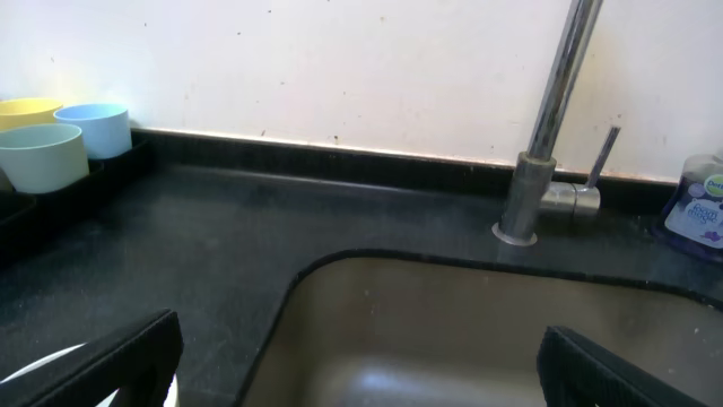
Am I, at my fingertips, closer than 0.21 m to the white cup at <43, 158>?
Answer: No
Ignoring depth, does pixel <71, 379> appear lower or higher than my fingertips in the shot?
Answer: Lower
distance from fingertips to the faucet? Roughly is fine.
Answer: Roughly 0.34 m
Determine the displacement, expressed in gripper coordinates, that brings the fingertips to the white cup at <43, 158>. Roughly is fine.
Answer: 0.31 m to the left, 0.05 m down, 0.26 m forward
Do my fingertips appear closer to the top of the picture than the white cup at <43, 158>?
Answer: No
